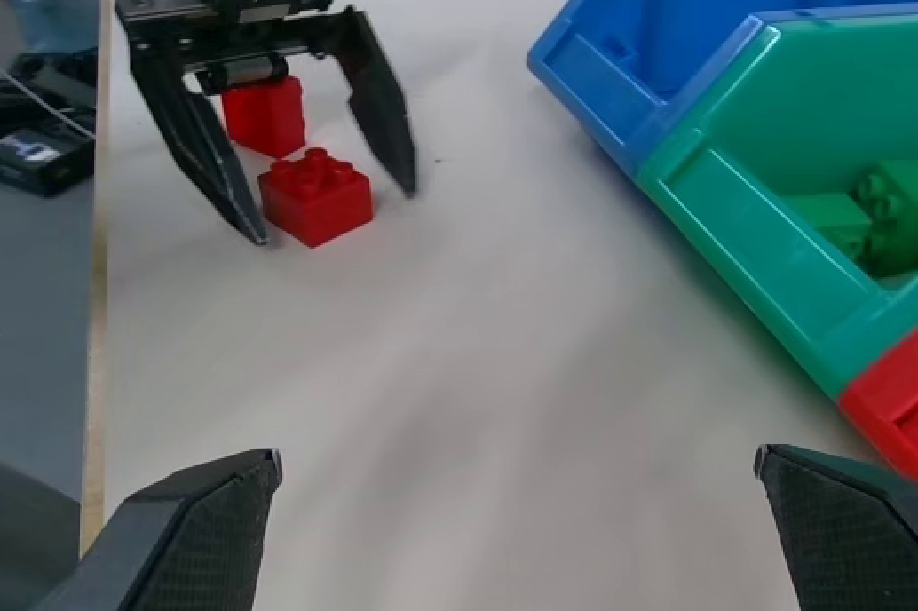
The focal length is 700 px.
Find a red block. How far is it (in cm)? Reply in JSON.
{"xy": [315, 198], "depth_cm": 25.9}
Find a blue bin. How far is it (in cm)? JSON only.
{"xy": [634, 34], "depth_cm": 33.2}
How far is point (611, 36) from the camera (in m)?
0.325
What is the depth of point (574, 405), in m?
0.214
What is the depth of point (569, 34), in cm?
31.9
